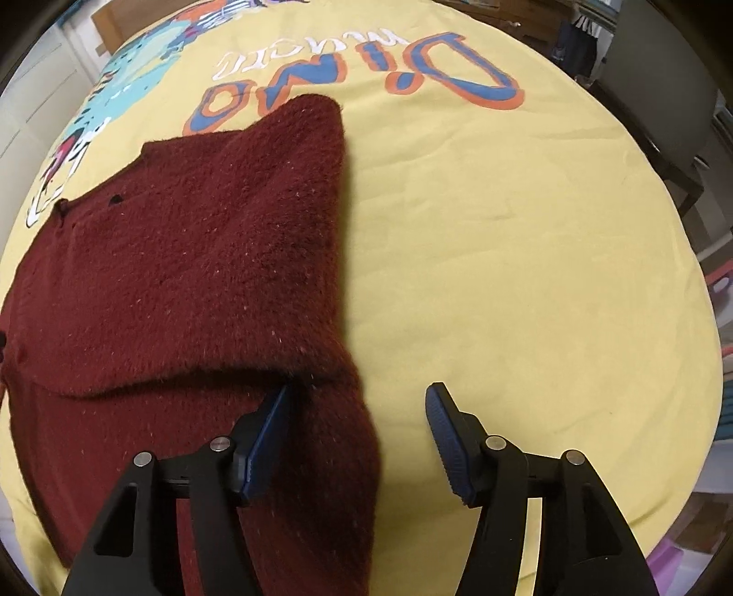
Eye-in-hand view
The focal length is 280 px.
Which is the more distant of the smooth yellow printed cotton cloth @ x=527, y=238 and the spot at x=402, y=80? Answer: The spot at x=402, y=80, I'd say.
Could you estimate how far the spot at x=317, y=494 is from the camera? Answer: The camera is 10.7cm from the spot at x=317, y=494.
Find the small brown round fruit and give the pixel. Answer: I can't tell, because I don't see any small brown round fruit.
